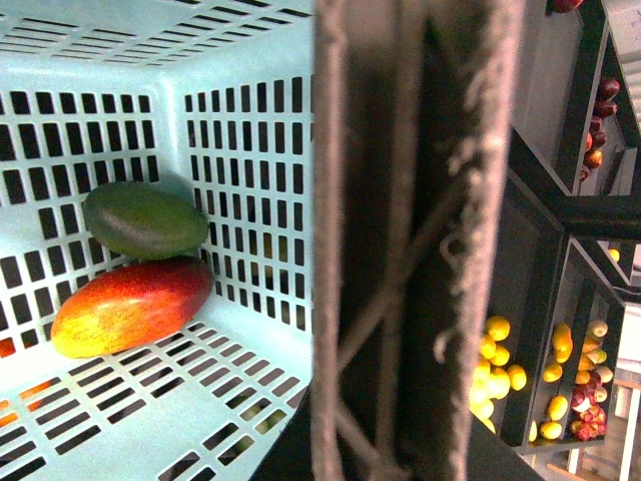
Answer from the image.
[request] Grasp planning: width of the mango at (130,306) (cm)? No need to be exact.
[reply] 6
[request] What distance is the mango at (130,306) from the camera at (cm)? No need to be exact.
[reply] 26
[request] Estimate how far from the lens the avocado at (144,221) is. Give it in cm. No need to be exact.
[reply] 26
